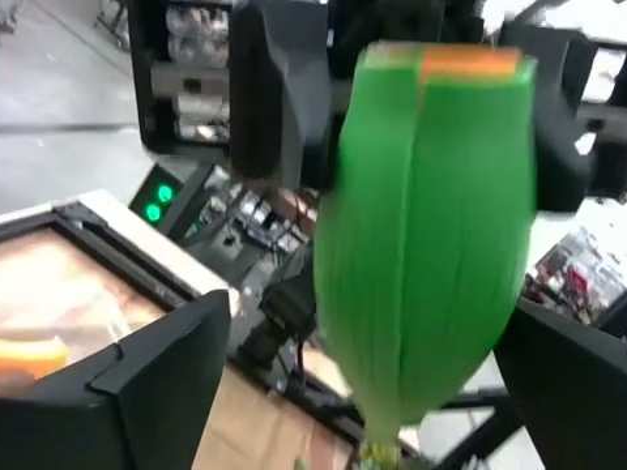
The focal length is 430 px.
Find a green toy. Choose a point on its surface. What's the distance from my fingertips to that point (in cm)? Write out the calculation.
Where the fingertips would meet: at (368, 312), depth: about 11.0 cm
Green toy: at (426, 210), depth: about 7.5 cm
Ahead = object depth - fingertip depth = 7.5 - 11.0 = -3.5 cm
Right of the fingertips: about 0.7 cm
Down from the fingertips: about -2.4 cm
Straight-line distance = sqrt(ahead^2 + right^2 + down^2) = sqrt((-3.5)^2 + 0.7^2 + (-2.4)^2) = 4.3 cm
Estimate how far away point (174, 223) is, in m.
1.98
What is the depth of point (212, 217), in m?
2.41
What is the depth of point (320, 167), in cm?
8.7
